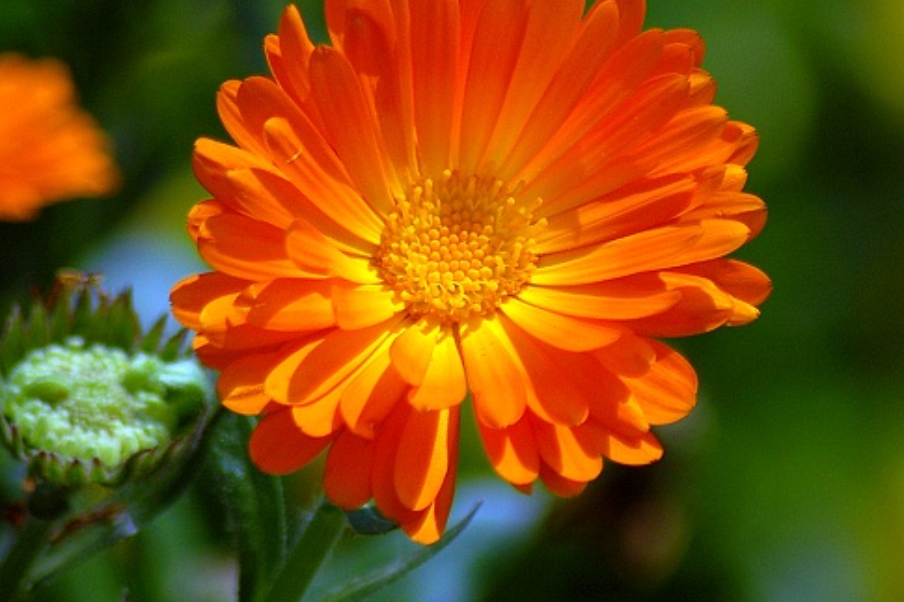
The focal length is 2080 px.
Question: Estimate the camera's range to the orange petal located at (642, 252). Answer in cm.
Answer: 21.2 centimeters

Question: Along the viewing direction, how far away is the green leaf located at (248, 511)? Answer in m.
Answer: 0.212 meters

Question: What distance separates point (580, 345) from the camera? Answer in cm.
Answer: 20.7 centimeters

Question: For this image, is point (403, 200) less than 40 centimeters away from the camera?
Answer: yes

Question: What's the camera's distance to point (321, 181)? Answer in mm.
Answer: 214 millimeters

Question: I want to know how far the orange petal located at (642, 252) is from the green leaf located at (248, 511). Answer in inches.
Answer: 1.9 inches

